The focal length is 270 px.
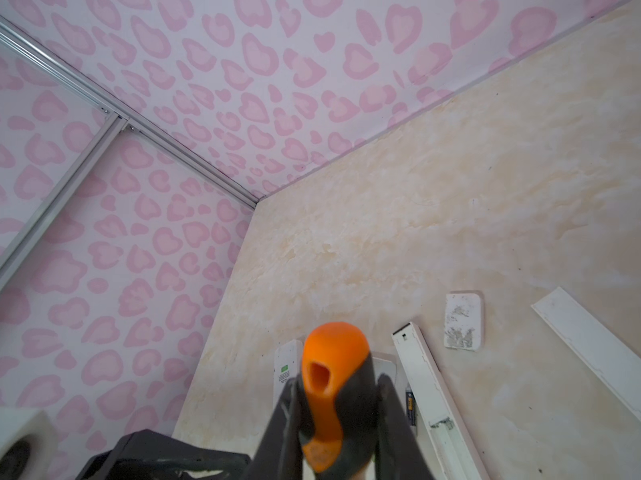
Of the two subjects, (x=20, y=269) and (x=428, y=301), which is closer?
(x=428, y=301)

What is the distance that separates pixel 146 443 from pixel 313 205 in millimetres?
490

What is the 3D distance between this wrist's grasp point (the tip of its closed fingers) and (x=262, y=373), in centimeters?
44.1

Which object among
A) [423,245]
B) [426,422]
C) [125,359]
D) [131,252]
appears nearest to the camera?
[426,422]

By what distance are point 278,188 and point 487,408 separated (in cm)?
74.2

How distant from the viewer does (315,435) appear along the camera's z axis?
0.251 ft

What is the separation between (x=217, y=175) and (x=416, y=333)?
2.483 ft

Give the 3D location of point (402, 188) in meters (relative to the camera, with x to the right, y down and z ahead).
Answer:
(0.137, -0.080, 0.436)

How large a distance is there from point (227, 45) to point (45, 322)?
0.64 m

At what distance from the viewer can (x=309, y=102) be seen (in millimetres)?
573

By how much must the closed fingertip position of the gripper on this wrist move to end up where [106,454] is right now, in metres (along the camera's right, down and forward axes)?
(-0.144, 0.081, 0.090)

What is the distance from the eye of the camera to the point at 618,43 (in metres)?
0.29

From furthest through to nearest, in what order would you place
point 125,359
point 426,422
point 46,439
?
point 125,359 → point 426,422 → point 46,439

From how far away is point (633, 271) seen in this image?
0.20 meters

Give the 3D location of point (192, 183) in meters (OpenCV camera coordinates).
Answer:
(-0.378, -0.160, 0.829)

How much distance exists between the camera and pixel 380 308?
366 mm

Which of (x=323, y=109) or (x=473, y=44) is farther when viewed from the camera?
(x=323, y=109)

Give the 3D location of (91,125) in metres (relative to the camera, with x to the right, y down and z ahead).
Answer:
(-0.551, -0.259, 0.683)

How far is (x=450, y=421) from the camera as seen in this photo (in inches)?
9.17

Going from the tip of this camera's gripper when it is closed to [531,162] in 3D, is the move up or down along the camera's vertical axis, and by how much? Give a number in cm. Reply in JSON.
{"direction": "up", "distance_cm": 13.6}

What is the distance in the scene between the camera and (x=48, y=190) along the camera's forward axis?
617 millimetres

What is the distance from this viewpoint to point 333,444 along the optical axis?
0.07 metres

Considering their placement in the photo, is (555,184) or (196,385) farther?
(196,385)

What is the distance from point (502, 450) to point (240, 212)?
856mm

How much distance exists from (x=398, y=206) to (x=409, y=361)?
0.742 feet

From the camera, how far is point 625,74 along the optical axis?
272 mm

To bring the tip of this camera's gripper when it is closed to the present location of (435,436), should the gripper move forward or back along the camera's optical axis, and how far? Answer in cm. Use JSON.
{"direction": "forward", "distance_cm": 14.2}
